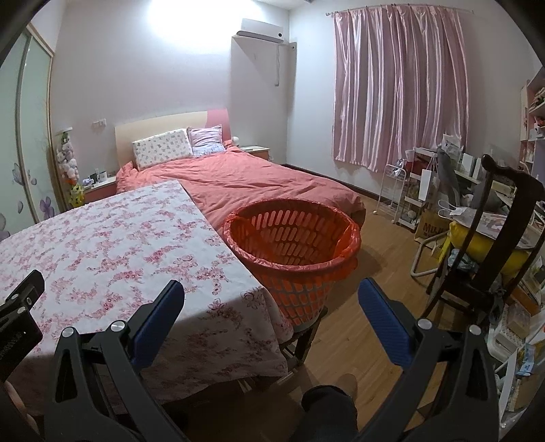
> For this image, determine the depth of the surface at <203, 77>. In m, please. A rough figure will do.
Approx. 2.11 m
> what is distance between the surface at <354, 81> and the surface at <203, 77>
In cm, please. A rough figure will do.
Approx. 190 cm
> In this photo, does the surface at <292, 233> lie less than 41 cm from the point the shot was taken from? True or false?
False
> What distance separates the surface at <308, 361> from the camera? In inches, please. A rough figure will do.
Approx. 31 in
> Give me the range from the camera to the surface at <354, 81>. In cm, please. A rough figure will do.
Approx. 205 cm
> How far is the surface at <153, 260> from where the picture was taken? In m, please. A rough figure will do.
Approx. 0.30 m
